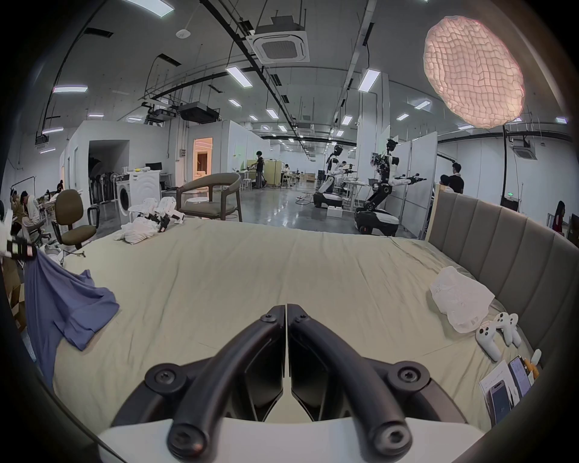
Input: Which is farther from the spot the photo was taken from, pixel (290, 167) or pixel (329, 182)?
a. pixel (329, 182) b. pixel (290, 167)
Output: b
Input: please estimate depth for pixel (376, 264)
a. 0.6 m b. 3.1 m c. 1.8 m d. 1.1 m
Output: a
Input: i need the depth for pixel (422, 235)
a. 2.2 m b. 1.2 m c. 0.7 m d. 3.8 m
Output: a
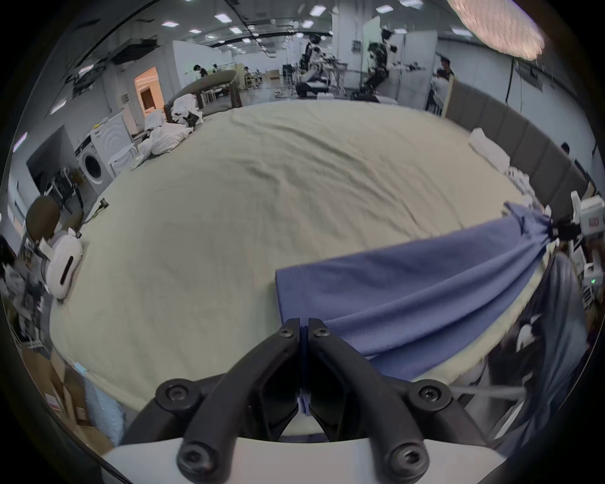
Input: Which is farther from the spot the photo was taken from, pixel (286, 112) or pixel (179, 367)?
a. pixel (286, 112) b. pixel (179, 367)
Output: a
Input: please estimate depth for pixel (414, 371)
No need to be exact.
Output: 0.1 m.
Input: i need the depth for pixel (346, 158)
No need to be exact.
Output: 0.3 m.
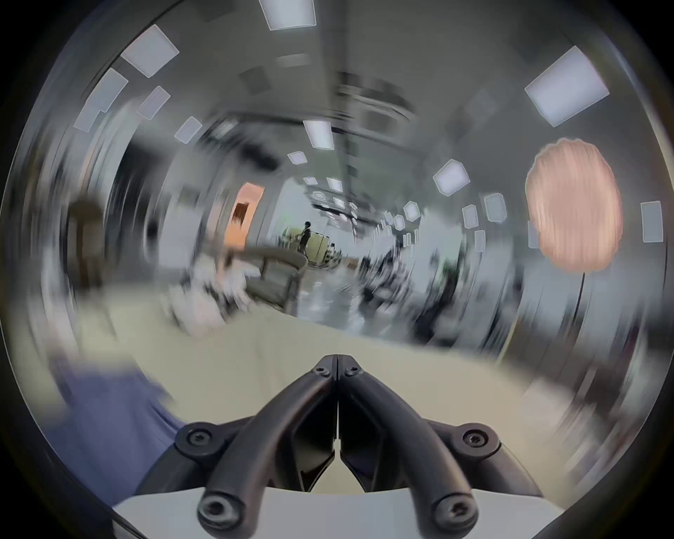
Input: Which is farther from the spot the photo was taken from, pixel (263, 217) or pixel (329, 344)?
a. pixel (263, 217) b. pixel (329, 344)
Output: a
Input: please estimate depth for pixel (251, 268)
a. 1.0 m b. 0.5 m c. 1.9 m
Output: c
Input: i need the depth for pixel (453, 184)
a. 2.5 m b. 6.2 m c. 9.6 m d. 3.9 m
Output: d
